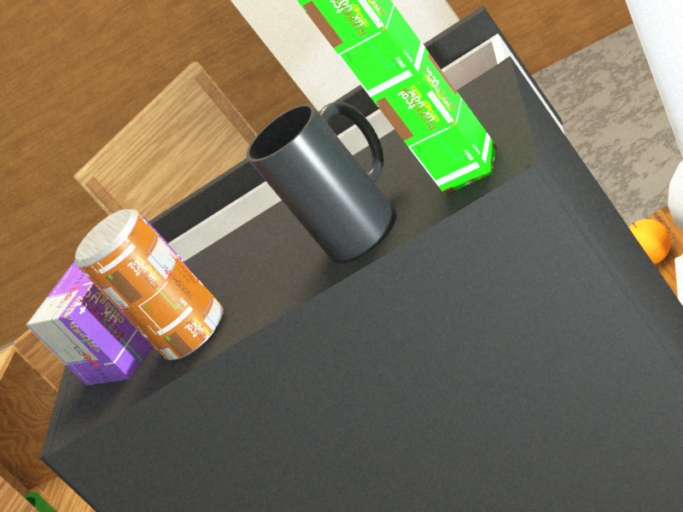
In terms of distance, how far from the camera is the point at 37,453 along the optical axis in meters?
2.335

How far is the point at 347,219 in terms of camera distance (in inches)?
42.70

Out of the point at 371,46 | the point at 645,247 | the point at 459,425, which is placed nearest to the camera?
the point at 371,46

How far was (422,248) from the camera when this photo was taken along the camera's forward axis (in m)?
1.077

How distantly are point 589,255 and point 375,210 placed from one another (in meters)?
0.172

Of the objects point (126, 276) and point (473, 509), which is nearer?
point (126, 276)

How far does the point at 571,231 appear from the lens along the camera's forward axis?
3.511ft

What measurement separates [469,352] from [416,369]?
0.046 meters

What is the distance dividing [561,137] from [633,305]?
0.185 m

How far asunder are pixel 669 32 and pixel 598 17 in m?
2.884

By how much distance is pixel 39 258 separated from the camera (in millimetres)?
5028

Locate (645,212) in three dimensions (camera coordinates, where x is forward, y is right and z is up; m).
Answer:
(3.334, 0.732, 0.104)

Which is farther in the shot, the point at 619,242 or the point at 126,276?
the point at 619,242

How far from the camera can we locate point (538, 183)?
1.048 metres

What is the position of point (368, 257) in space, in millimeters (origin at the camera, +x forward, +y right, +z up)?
(1094, 21, -1)

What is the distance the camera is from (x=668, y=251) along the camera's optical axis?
175.5 centimetres

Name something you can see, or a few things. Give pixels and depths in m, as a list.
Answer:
- mug (325, 179): 1.068 m

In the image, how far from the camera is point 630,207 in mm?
3388
